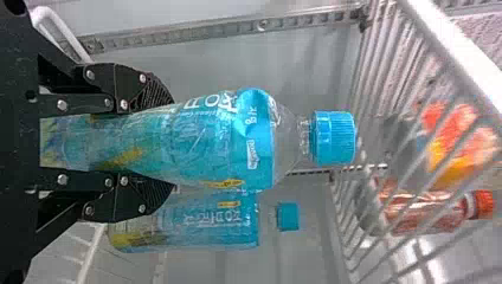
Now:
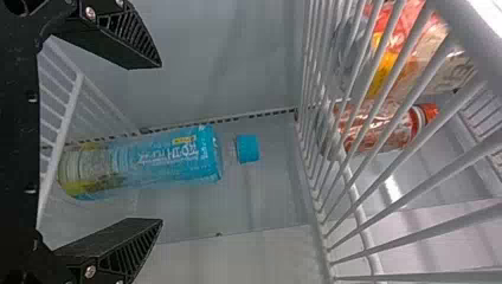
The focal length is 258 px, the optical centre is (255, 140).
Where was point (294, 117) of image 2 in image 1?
[329, 177]
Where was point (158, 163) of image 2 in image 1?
[201, 226]
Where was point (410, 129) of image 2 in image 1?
[459, 213]
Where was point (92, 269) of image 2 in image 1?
on the gripper
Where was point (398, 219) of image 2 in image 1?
out of view
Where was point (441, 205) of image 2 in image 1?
out of view
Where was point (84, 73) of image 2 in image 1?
hidden
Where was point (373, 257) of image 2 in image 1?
out of view
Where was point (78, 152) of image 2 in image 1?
hidden
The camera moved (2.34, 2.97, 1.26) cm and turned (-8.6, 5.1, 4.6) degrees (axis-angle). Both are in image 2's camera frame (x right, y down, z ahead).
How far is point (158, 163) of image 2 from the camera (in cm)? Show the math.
Same point in image 1: (201, 226)
Lens distortion: small
Without the rotation = (201, 226) rotated by (8.6, -5.1, -4.6) degrees = (185, 191)
Parallax in y = 191 - 163 = 28 px
Pixels from centre = 191 - 140 = 51 px
Depth = (focal length · move down - pixels from centre · move ahead) / parallax = (258 · 2.97 - 51 · 1.26) / 28 = (766.26 - 64.26) / 28 = 702 / 28 = 25.1 cm
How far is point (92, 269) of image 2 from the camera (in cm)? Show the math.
Same point in image 1: it moves with the camera, so can't triangulate
Depth ≈ 10.4 cm
